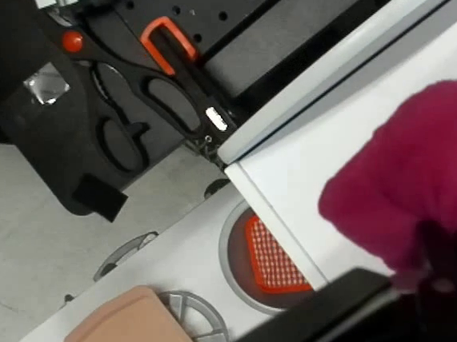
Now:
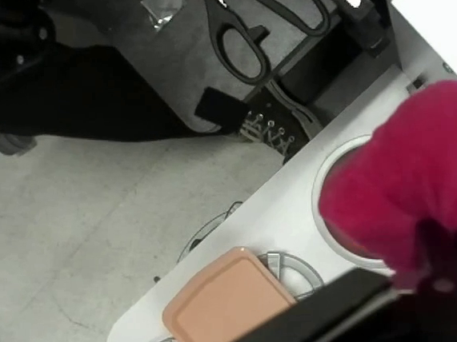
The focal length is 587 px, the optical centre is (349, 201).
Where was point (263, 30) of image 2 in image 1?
[143, 126]
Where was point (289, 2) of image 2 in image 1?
[170, 102]
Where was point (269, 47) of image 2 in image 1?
[148, 142]
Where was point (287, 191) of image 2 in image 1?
[194, 235]
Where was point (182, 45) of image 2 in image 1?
[64, 130]
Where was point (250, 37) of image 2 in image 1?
[129, 132]
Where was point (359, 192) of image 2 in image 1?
moved
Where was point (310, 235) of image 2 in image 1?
[214, 279]
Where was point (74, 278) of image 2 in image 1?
[5, 262]
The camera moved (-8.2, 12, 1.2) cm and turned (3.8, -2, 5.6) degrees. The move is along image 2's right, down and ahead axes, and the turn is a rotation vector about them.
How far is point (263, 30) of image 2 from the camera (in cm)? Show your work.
In image 1: (143, 126)
Lens distortion: small
With the camera's turn undone = (143, 126) rotated by (-3.8, 2, -5.6) degrees = (162, 185)
Parallax in y = 185 - 30 = 155 px
Pixels from centre = 185 - 201 = -16 px
Depth = (focal length * move down - pixels from centre * move ahead) / parallax = (587 * 12 - (-16) * 1.2) / 155 = (7044 - (-19.2)) / 155 = 7063.2 / 155 = 45.6 cm
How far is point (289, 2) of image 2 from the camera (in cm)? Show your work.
In image 1: (170, 102)
Lens distortion: small
With the camera's turn undone = (170, 102) rotated by (-3.8, 2, -5.6) degrees = (187, 159)
Parallax in y = 159 - 2 = 157 px
Pixels from centre = 159 - 201 = -42 px
Depth = (focal length * move down - pixels from centre * move ahead) / parallax = (587 * 12 - (-42) * 1.2) / 157 = (7044 - (-50.4)) / 157 = 7094.4 / 157 = 45.2 cm
